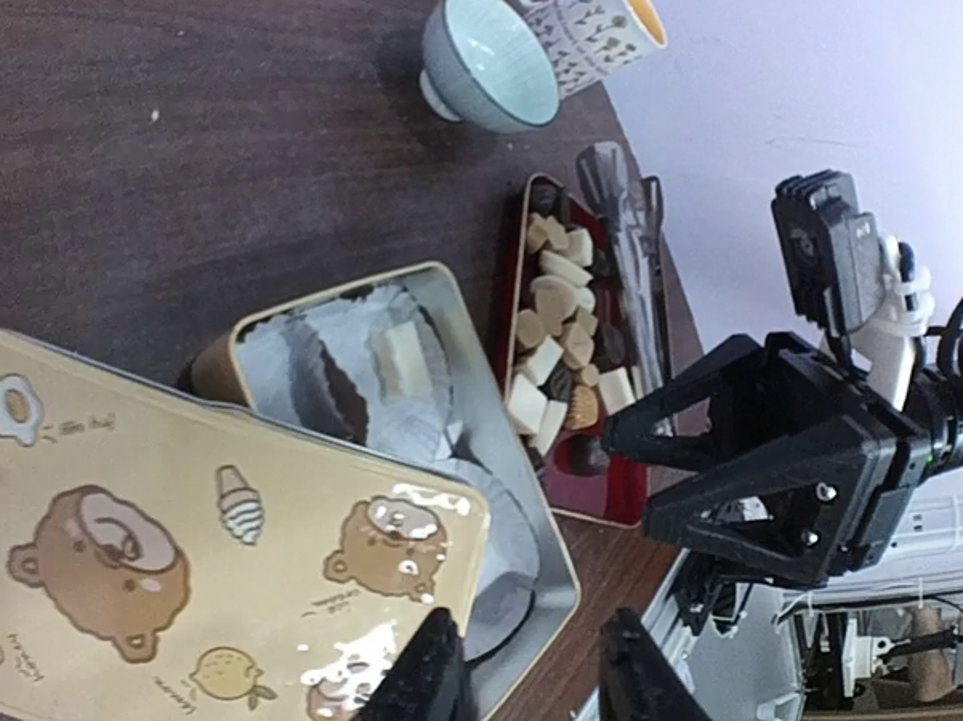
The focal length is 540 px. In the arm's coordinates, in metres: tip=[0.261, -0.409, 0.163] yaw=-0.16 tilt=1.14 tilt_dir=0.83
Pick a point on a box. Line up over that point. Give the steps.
Box: pixel (218, 377)
Spot straight below the gripper: (311, 603)
Gap right in the picture ≈ -0.034 m
Gap up in the picture ≈ 0.069 m
Picture right, in the arm's axes = (cos(yaw), sin(yaw)) = (cos(-0.16), sin(-0.16)) = (0.987, -0.159)
Picture up, in the arm's axes = (-sin(yaw), cos(yaw)) = (0.159, 0.987)
Move = gap right × picture right + gap up × picture up = -0.034 × (0.987, -0.159) + 0.069 × (0.159, 0.987) = (-0.023, 0.074) m
Goal = tip + move = (0.261, -0.409) + (-0.023, 0.074) = (0.238, -0.335) m
Length of the move = √((-0.023)² + 0.074²) = 0.077 m
Lined up to begin with (within 0.02 m)? 0.077 ≥ 0.02, so no
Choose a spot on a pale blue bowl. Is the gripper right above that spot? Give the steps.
Pale blue bowl: pixel (507, 76)
Spot straight below the gripper: (311, 603)
Gap right in the picture ≈ 0.087 m
Gap up in the picture ≈ 0.339 m
Picture right, in the arm's axes = (cos(yaw), sin(yaw)) = (cos(-0.16), sin(-0.16)) = (0.987, -0.159)
Picture up, in the arm's axes = (-sin(yaw), cos(yaw)) = (0.159, 0.987)
Move = gap right × picture right + gap up × picture up = 0.087 × (0.987, -0.159) + 0.339 × (0.159, 0.987) = (0.140, 0.321) m
Goal = tip + move = (0.261, -0.409) + (0.140, 0.321) = (0.401, -0.088) m
Length of the move = √(0.140² + 0.321²) = 0.350 m
Lined up (within 0.02 m)? 0.350 ≥ 0.02, so no
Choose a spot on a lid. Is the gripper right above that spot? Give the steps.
Lid: pixel (212, 561)
Spot straight below the gripper: (311, 603)
Gap right in the picture ≈ -0.032 m
Gap up in the picture ≈ 0.008 m
Picture right, in the arm's axes = (cos(yaw), sin(yaw)) = (cos(-0.16), sin(-0.16)) = (0.987, -0.159)
Picture up, in the arm's axes = (-sin(yaw), cos(yaw)) = (0.159, 0.987)
Move = gap right × picture right + gap up × picture up = -0.032 × (0.987, -0.159) + 0.008 × (0.159, 0.987) = (-0.030, 0.013) m
Goal = tip + move = (0.261, -0.409) + (-0.030, 0.013) = (0.231, -0.396) m
Length of the move = √((-0.030)² + 0.013²) = 0.033 m
Lined up (within 0.02 m)? 0.033 ≥ 0.02, so no
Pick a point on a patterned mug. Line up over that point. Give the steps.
Patterned mug: pixel (600, 24)
Spot straight below the gripper: (311, 603)
Gap right in the picture ≈ 0.126 m
Gap up in the picture ≈ 0.403 m
Picture right, in the arm's axes = (cos(yaw), sin(yaw)) = (cos(-0.16), sin(-0.16)) = (0.987, -0.159)
Picture up, in the arm's axes = (-sin(yaw), cos(yaw)) = (0.159, 0.987)
Move = gap right × picture right + gap up × picture up = 0.126 × (0.987, -0.159) + 0.403 × (0.159, 0.987) = (0.188, 0.378) m
Goal = tip + move = (0.261, -0.409) + (0.188, 0.378) = (0.449, -0.031) m
Length of the move = √(0.188² + 0.378²) = 0.422 m
Lined up to begin with (within 0.02 m)? 0.422 ≥ 0.02, so no
